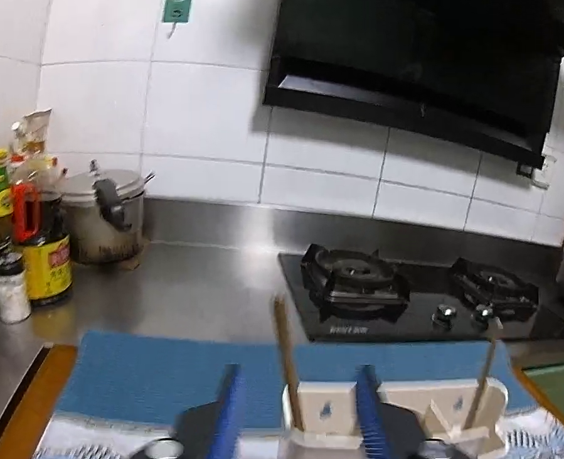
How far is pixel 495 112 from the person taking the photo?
3.176 ft

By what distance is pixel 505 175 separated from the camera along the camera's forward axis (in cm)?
110.9

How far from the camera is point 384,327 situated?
70.4cm

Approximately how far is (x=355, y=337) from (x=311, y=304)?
0.138 m

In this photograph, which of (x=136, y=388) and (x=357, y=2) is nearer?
(x=136, y=388)

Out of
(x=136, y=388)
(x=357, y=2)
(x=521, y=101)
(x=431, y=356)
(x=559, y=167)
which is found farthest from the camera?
(x=559, y=167)

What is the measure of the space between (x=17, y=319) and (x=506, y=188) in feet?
4.449

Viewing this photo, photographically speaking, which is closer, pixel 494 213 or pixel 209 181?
pixel 209 181

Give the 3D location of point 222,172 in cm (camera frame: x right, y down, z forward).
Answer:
(-15.6, -15.1, 100.1)

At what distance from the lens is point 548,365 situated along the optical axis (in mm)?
673

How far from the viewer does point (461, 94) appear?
3.075ft

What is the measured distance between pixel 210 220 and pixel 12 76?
2.128 ft

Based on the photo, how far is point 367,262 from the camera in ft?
2.928

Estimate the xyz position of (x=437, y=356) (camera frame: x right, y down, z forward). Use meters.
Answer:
(0.240, 0.192, 0.539)

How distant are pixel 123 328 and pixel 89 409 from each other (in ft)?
0.729

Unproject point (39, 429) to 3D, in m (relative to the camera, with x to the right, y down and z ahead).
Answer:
(-0.276, 0.211, 0.327)

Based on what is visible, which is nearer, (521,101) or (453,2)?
(453,2)

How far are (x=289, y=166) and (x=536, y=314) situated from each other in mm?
775

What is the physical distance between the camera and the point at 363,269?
0.856 m

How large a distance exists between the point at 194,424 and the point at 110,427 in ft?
1.158

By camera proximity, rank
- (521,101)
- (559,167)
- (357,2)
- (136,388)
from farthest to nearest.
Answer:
1. (559,167)
2. (521,101)
3. (357,2)
4. (136,388)

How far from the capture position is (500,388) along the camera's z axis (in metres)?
0.275

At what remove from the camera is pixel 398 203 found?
3.579ft
